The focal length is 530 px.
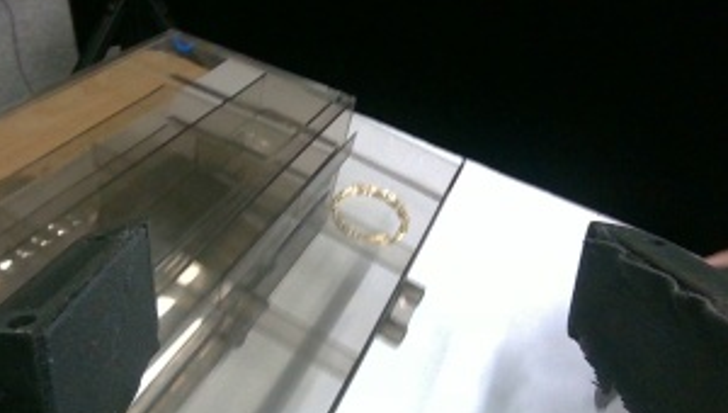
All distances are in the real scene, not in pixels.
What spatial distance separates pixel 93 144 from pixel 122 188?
5.8 cm

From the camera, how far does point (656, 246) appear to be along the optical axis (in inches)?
3.52

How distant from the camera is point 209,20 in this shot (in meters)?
1.44

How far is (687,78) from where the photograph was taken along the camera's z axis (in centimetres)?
101.6

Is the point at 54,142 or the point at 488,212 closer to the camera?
the point at 54,142

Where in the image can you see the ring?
(372,215)

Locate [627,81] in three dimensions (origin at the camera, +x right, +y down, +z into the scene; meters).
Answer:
(0.499, -0.237, 1.064)

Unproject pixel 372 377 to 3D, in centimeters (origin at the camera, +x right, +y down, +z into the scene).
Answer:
(0.4, 9.9, 30.1)

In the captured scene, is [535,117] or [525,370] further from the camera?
[535,117]

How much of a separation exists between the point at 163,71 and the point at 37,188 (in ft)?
0.39

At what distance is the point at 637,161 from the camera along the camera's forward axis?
1135 mm

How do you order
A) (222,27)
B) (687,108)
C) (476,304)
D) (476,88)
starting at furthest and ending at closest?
(222,27) → (476,88) → (687,108) → (476,304)

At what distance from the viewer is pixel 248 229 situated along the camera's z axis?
0.796ft

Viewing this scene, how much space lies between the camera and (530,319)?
36.7 cm

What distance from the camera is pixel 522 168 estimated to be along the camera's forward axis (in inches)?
49.58

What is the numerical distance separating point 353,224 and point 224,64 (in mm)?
132

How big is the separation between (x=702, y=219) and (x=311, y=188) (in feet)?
3.67

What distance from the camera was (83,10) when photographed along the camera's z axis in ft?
4.30
